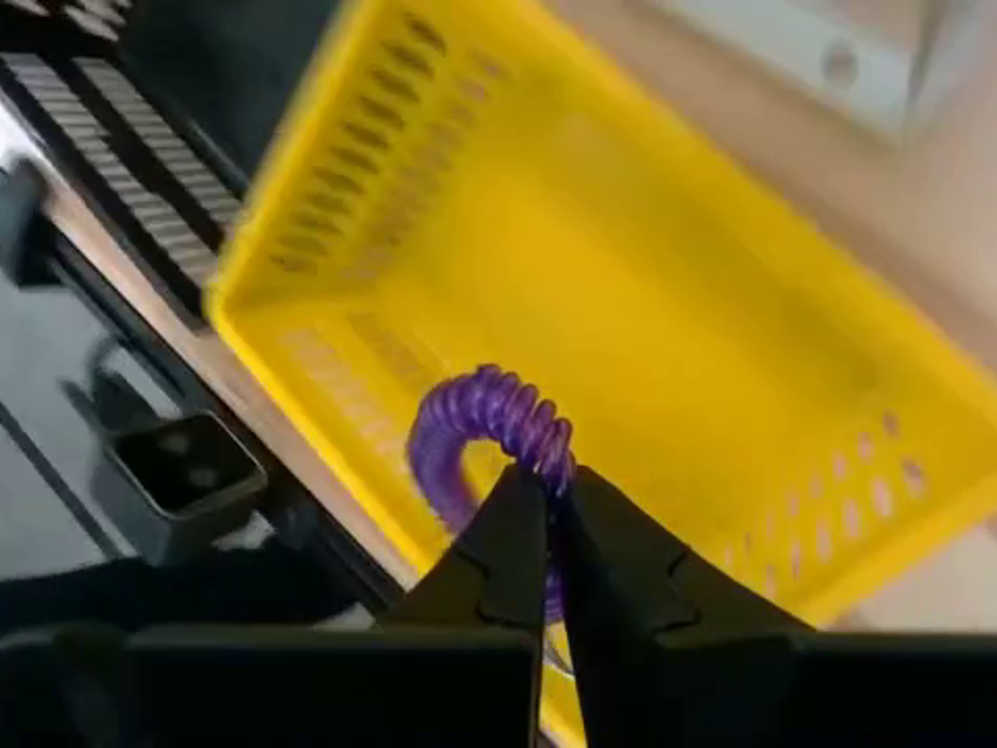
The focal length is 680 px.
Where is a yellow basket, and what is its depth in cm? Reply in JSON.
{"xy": [692, 312], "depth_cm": 17.7}
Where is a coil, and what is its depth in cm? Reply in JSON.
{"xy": [526, 462], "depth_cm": 10.3}
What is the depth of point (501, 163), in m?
0.20
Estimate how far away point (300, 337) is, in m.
0.19
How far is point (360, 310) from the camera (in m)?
0.21
